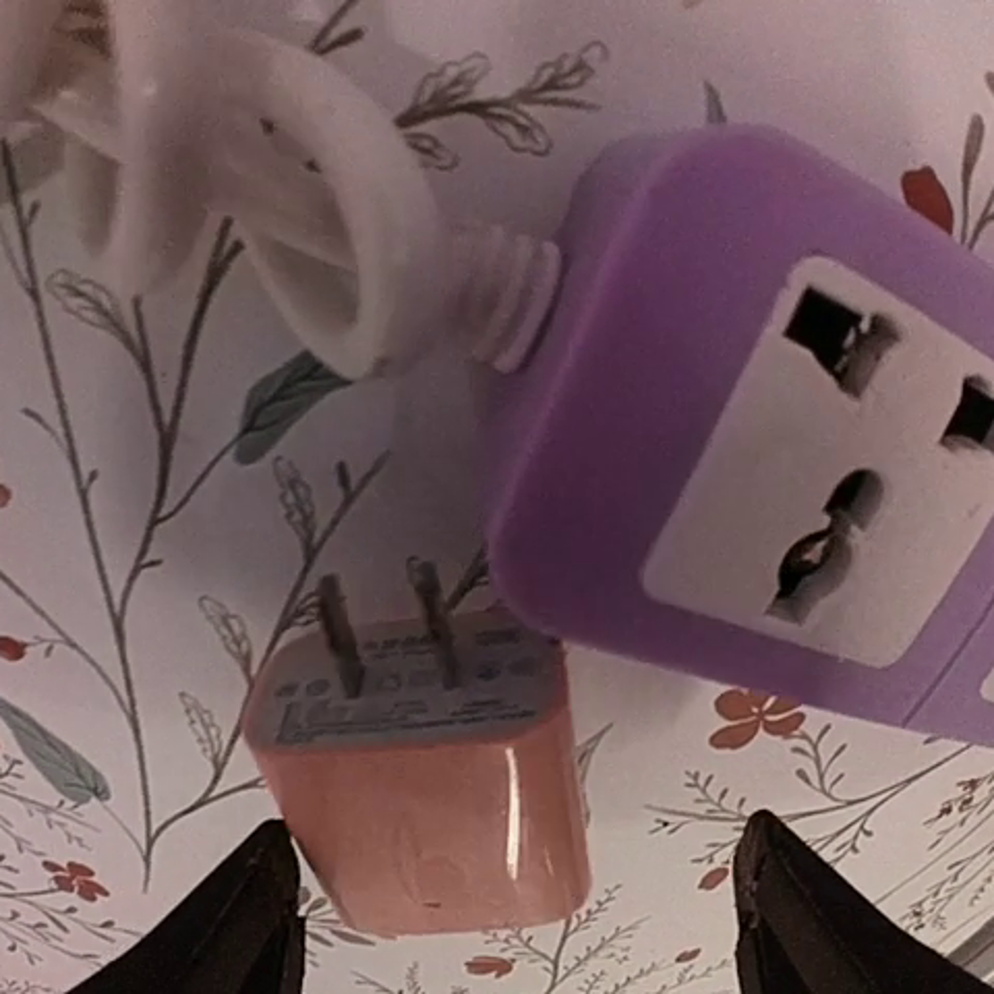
Dragging the purple power strip at column 816, row 477 to the right in the image: away from the centre or toward the centre?

away from the centre

Which direction, right or left, is a sideways-moving arm going if it passes over the purple power strip at column 816, row 477 before the pink plug at column 423, row 796?

left

Would a line sliding down from the top of the photo reach the purple power strip at column 816, row 477 before the pink plug at column 423, row 796?

yes

Using top-left origin pixel coordinates, which of the purple power strip at column 816, row 477 or the pink plug at column 423, row 796 has the maximum vertical coordinate?

the pink plug

